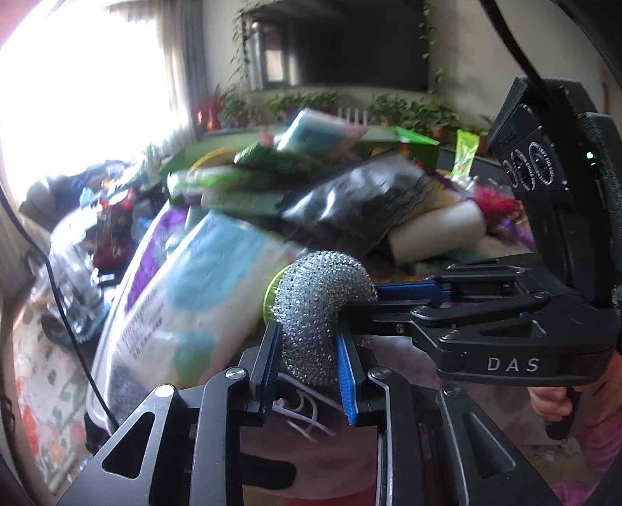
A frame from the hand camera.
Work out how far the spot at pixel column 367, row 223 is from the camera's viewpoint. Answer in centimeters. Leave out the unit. 19.1
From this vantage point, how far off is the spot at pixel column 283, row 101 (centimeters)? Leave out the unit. 155.8
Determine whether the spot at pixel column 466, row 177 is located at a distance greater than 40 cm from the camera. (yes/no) yes
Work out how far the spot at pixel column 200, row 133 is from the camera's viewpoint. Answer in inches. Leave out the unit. 85.2
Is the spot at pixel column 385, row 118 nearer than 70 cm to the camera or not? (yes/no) no
